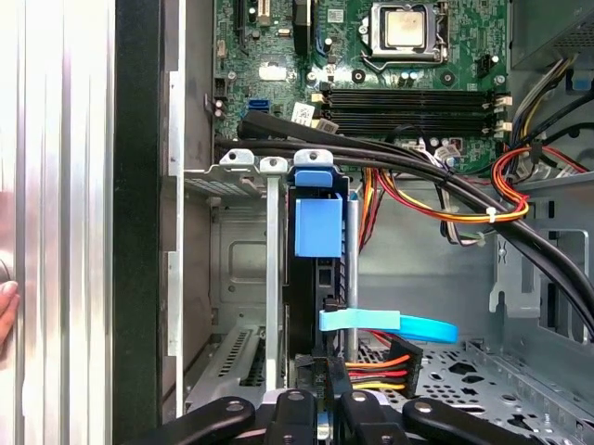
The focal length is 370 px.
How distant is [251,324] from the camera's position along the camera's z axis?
1.038 feet

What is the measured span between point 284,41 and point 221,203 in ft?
0.479

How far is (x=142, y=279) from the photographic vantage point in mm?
148

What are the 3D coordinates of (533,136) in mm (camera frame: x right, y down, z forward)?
(189, -72, 291)

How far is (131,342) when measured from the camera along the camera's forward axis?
148 mm

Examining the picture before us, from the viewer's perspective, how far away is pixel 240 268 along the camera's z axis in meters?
0.317

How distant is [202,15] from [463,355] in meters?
0.335

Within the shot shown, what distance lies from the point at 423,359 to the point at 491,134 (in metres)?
0.192

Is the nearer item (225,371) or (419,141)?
(225,371)

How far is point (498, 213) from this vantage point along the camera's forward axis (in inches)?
8.65

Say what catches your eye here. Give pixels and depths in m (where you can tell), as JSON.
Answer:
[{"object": "blue data cable", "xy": [390, 324]}, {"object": "disk", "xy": [315, 228], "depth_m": 0.164}]

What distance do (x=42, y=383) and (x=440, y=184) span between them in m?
0.374

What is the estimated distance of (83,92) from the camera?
32.1 centimetres

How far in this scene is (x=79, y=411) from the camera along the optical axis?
1.069 ft

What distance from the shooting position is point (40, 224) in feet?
1.055

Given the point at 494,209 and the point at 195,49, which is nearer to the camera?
the point at 494,209

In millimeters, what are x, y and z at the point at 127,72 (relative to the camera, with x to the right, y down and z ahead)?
(-69, -63, 148)

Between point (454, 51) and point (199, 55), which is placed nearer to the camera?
point (199, 55)
